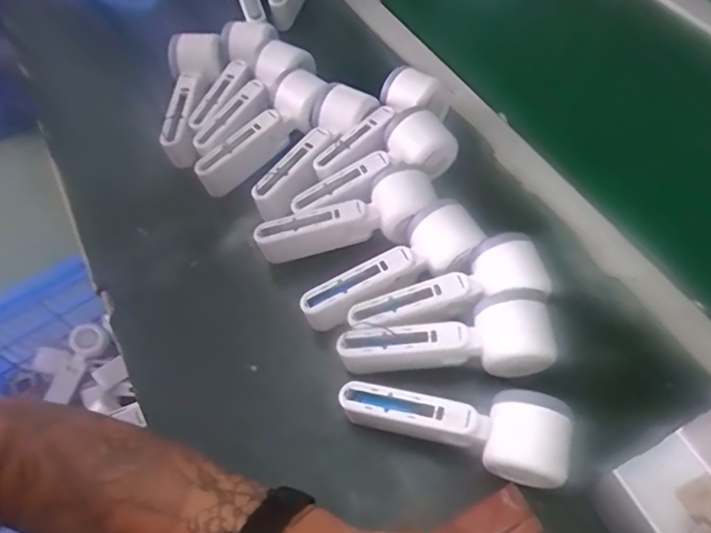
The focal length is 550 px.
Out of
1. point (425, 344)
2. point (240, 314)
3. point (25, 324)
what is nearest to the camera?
point (425, 344)

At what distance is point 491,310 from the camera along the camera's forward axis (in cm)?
41.9

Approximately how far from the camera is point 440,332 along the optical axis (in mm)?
421

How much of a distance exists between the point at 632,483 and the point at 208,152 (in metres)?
0.450

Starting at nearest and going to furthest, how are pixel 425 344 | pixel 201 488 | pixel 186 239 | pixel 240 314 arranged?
1. pixel 201 488
2. pixel 425 344
3. pixel 240 314
4. pixel 186 239

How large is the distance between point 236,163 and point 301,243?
117mm

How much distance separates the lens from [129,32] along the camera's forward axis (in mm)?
612

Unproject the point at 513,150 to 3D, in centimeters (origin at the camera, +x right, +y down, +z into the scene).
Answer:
(16.4, -12.0, 55.9)

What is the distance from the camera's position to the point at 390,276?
45.7 cm

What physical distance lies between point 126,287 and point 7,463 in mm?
200

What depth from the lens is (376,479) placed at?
0.429 m

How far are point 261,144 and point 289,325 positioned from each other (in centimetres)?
18.5

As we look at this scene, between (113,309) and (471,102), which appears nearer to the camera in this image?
(113,309)

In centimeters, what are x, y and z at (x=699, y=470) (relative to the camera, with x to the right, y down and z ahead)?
(20.6, 12.2, 31.6)

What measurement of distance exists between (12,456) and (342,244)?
0.287 metres

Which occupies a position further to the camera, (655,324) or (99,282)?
(99,282)

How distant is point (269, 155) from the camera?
56.4cm

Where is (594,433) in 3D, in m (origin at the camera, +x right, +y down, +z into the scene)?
(0.183, 0.128, 0.411)

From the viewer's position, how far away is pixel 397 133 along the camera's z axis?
20.19 inches

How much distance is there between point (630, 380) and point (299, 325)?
0.928 feet

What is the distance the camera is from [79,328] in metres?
0.932

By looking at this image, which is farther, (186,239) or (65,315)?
(65,315)

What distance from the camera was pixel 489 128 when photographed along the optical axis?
1.902 feet
